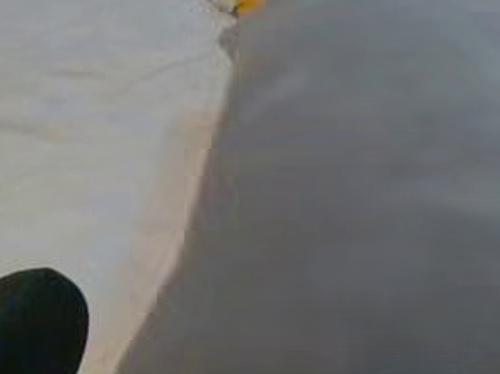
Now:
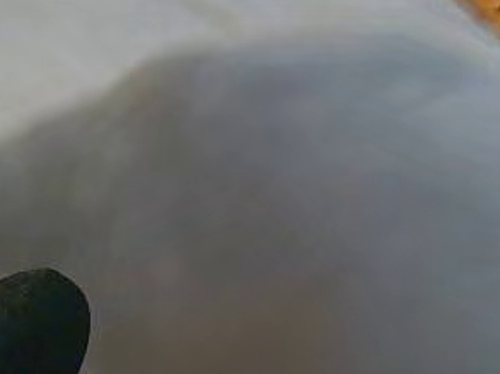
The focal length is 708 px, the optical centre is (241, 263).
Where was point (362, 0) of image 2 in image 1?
[155, 58]
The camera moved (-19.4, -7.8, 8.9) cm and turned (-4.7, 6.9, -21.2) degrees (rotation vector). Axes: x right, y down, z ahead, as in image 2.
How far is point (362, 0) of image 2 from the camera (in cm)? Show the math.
Match in image 1: (155, 58)
Lens distortion: small
Without the rotation = (155, 58) rotated by (4.7, -6.9, 21.2) degrees = (160, -43)
Shift in x = 160 − 362 = -202 px
Pixels from centre = 160 − 241 = -81 px
Depth = (focal length × move right − pixels from centre × move ahead) ÷ shift = (708 × (-19.4) − (-81) × 8.9) ÷ (-202) = (-13735.2 − (-720.9)) ÷ (-202) = -13014.3 ÷ (-202) = 64.4 cm
